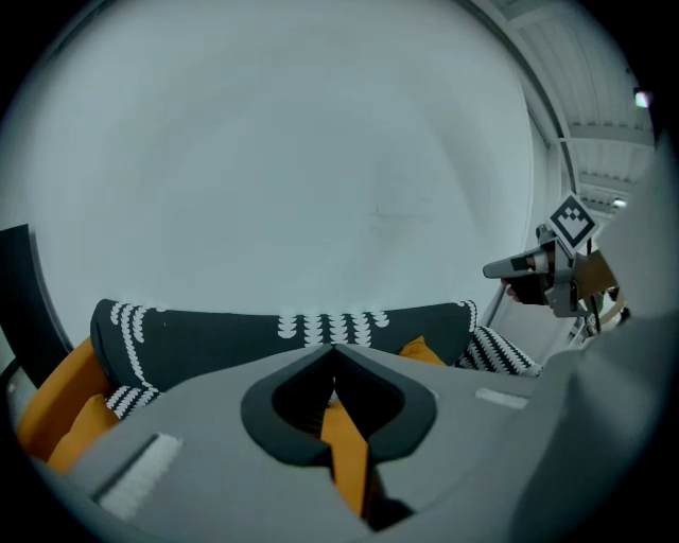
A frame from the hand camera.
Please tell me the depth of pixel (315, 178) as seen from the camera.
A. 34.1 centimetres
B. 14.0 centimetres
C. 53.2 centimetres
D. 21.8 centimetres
A
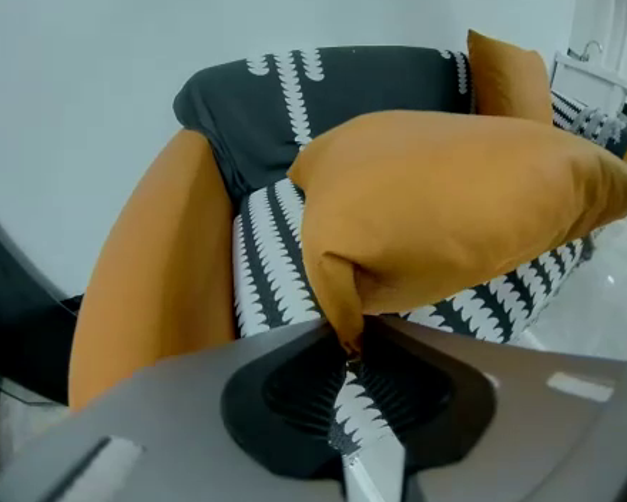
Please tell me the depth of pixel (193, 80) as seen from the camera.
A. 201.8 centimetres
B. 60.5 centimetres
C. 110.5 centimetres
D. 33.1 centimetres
D
